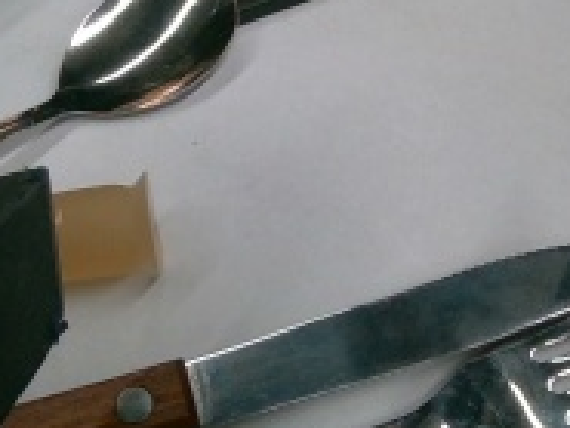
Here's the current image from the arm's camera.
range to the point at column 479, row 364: 12.7cm
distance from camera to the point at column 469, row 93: 17.4cm
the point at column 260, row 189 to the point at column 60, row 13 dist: 8.1cm
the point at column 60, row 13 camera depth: 18.3cm
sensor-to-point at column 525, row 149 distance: 16.4cm
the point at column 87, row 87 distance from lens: 16.3cm
